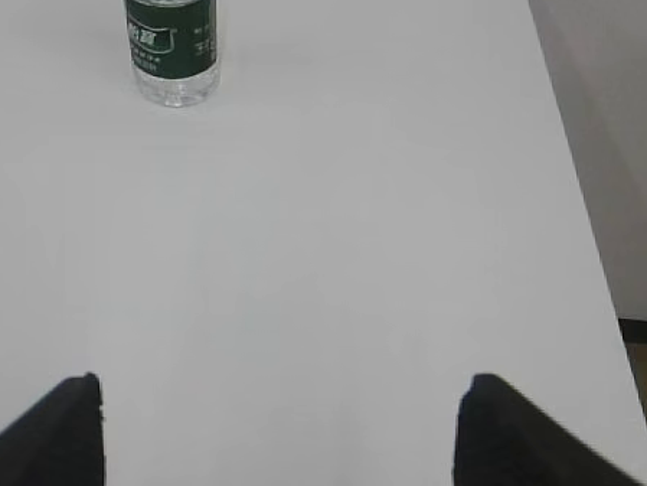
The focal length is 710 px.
Please estimate how far the point at x=264, y=375 lies from the bottle at pixel x=167, y=22. (Unit: cm) Just the number. 22.1
Based on this photo, what's the distance between the point at x=457, y=392 and the point at x=421, y=479 (cm)? Just the number. 5.3
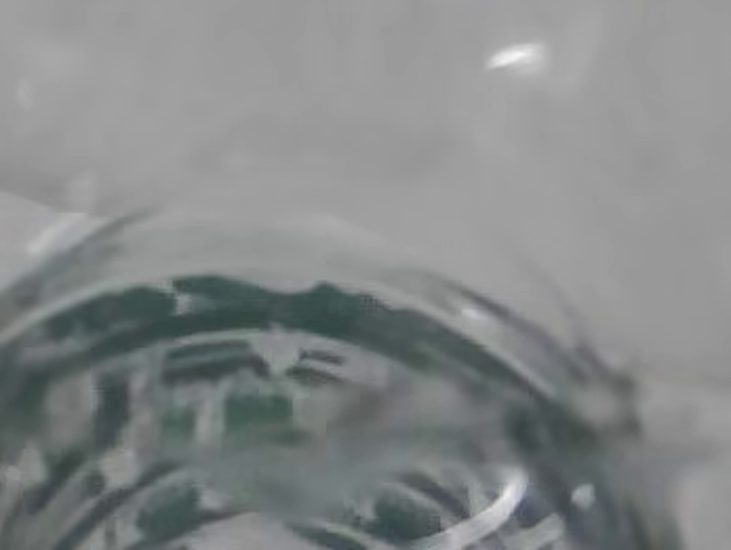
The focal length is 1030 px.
Please estimate how far the point at x=700, y=401 lies from the point at x=550, y=20. (Unit: cm) Just the number. 16.9
Based on this photo, what's the distance between the point at x=416, y=5 and the point at x=323, y=100 (cm)? Just the number. 4.6
